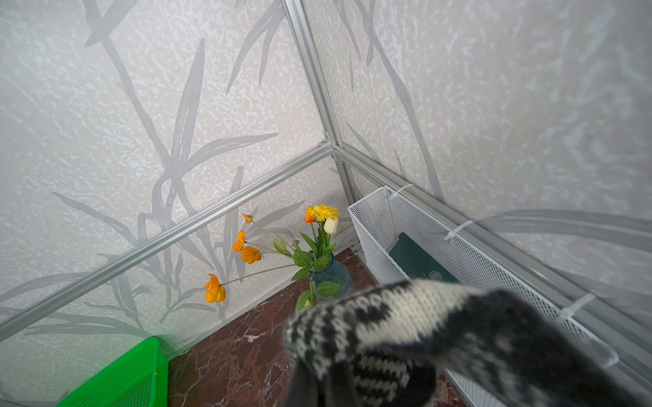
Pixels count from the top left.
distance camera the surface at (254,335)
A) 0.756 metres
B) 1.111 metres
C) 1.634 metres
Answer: A
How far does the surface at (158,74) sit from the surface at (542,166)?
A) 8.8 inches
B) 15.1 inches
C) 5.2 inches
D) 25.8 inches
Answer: D
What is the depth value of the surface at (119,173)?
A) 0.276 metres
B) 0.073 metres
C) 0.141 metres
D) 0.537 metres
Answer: D
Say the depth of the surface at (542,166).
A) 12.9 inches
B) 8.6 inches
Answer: B
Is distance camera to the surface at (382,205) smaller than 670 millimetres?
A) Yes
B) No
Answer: A
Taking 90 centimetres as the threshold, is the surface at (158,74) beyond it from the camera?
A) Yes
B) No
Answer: B
